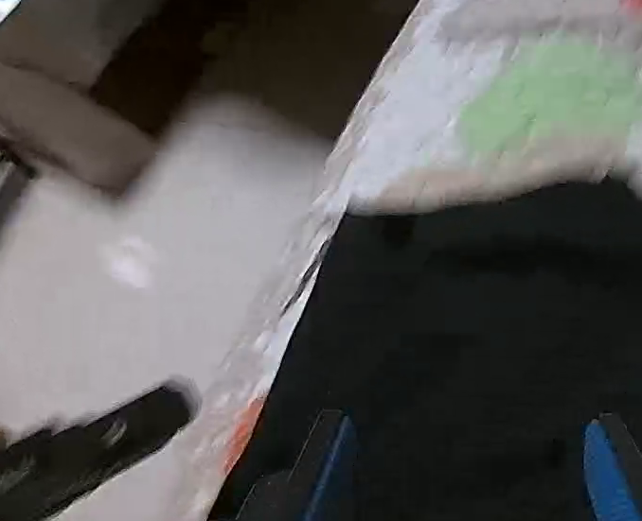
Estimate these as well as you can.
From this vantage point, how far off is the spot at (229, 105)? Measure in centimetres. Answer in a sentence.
The z-distance from the camera to the spot at (229, 105) is 112.0 centimetres.

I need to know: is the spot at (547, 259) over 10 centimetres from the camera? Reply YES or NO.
YES.

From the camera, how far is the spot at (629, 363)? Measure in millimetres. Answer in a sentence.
The z-distance from the camera to the spot at (629, 363) is 186 millimetres.

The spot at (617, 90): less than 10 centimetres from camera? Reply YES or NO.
NO.

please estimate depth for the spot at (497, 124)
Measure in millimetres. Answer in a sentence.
In camera coordinates, the spot at (497, 124) has a depth of 286 millimetres.

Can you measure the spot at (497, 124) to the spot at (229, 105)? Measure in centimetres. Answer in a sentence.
In the real scene, the spot at (497, 124) and the spot at (229, 105) are separated by 90.9 centimetres, point to point.

